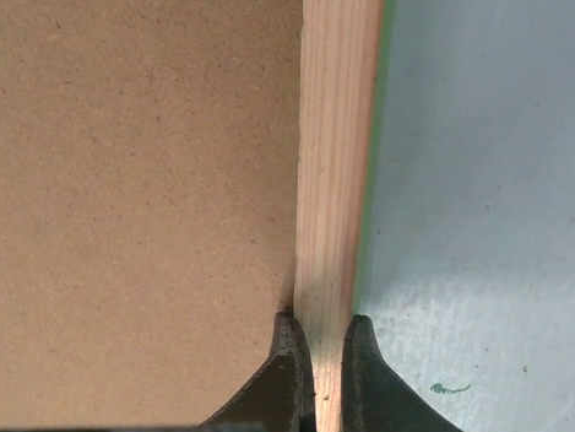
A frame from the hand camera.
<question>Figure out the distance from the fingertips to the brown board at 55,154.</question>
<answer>Around 3.6 in, I'd say.</answer>
